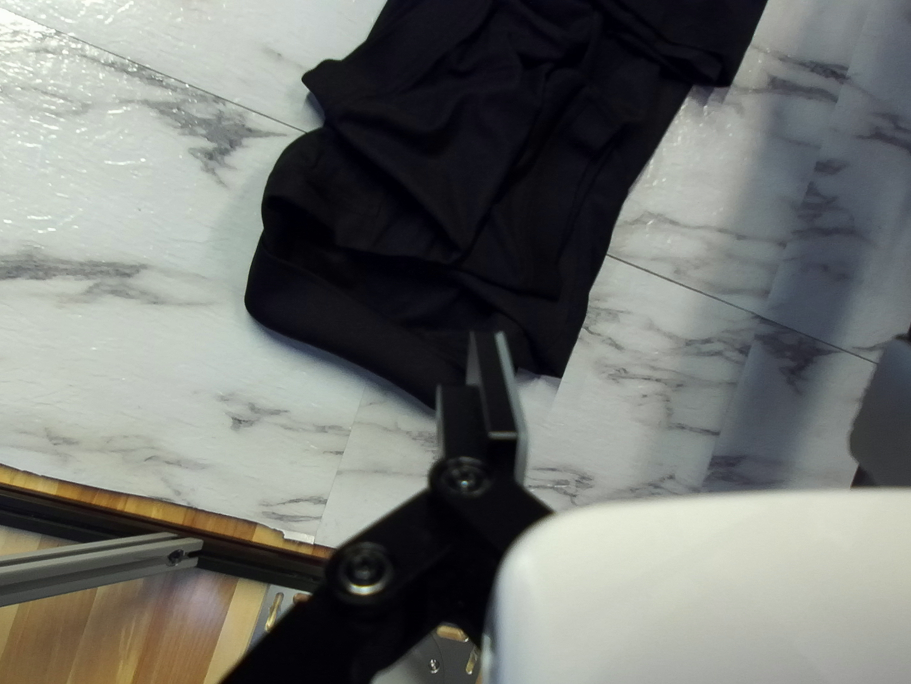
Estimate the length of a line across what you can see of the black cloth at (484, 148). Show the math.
Actual size ≈ 24.1 cm
Edges: (315, 68), (617, 212)
Size in pixels = √((617 − 315)² + (212 − 68)²) = 335 px
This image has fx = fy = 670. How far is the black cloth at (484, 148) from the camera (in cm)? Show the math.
Depth = focal length × actual size ÷ size in pixels = 670 × 24.1 ÷ 335 = 48.2 cm
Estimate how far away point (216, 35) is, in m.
0.433
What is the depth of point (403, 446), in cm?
49.8
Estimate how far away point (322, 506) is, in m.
0.488
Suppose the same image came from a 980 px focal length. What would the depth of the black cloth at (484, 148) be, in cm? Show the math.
Depth = focal length × actual size ÷ size in pixels = 980 × 24.1 ÷ 335 = 70.5 cm
